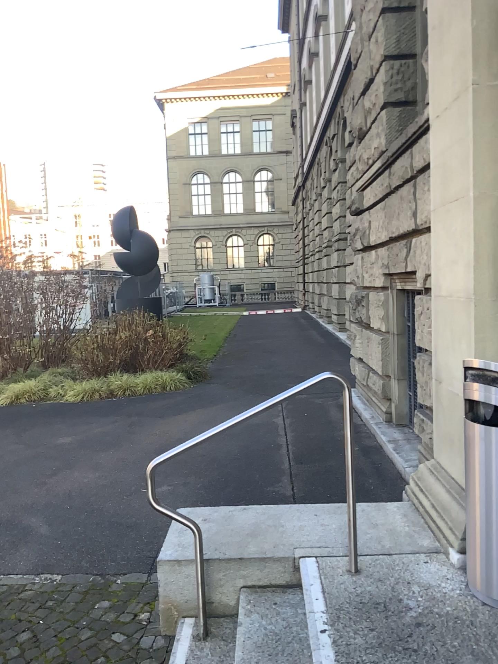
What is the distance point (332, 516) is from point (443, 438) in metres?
0.77

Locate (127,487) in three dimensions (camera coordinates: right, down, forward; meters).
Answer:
(-1.07, 1.45, 4.89)

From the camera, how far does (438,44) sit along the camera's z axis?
3.14 meters

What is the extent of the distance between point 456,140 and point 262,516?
7.55 ft

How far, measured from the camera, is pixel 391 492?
14.9 ft

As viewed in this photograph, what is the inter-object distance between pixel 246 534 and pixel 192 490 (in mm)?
1984

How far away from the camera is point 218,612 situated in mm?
2770

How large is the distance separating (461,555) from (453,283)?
136 centimetres

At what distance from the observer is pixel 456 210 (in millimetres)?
2816

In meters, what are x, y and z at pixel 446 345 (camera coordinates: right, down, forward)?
(1.08, 0.11, 3.01)

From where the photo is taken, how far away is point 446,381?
2998mm

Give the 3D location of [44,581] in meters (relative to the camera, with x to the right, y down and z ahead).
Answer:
(-1.27, 1.60, 3.42)

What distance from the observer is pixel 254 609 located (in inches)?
102

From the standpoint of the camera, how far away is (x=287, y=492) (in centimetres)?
463

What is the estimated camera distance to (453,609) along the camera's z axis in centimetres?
227

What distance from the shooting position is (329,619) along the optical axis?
90.5 inches

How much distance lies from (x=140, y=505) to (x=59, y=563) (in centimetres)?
94
